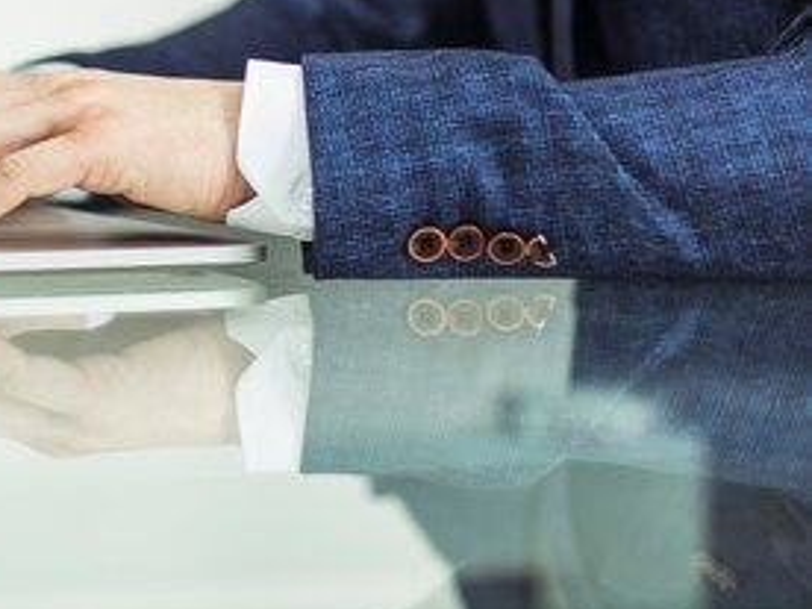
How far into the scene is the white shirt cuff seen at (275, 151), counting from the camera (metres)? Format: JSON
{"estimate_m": 1.66}
